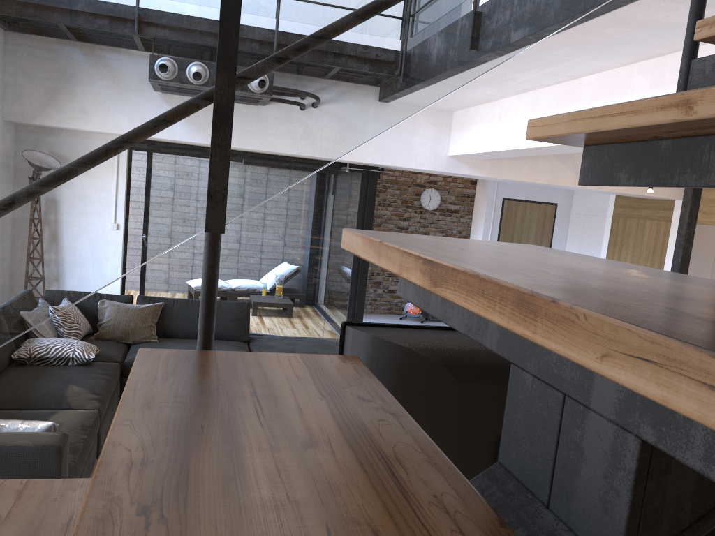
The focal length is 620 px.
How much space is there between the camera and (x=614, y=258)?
8394 millimetres

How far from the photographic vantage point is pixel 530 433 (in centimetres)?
52

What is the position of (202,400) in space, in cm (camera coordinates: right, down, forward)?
(-16, 13, 66)

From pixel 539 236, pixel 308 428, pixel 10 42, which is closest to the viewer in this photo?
pixel 308 428

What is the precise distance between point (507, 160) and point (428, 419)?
6038 mm

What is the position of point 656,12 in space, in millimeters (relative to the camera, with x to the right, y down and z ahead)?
(1348, -1196, 2789)

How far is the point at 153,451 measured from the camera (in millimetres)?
525

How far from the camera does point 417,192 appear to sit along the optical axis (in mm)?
10169

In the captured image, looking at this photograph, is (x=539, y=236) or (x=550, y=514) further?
(x=539, y=236)

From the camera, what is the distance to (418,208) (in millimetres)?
10223

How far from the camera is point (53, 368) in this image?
4.09 metres

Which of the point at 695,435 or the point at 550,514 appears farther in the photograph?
the point at 550,514

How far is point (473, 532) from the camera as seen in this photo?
0.45 metres

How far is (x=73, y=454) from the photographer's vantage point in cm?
297

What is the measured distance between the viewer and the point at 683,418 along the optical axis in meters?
0.36

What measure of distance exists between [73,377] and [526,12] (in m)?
3.80

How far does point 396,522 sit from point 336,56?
0.67 m

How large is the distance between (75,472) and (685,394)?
3.09 meters

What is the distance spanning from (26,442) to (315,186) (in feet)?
15.5

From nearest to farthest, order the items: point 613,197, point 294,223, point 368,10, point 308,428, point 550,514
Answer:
point 550,514, point 308,428, point 368,10, point 294,223, point 613,197

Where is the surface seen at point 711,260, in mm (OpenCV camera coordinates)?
(3903, -186, 6819)

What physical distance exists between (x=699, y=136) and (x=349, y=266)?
6.27m
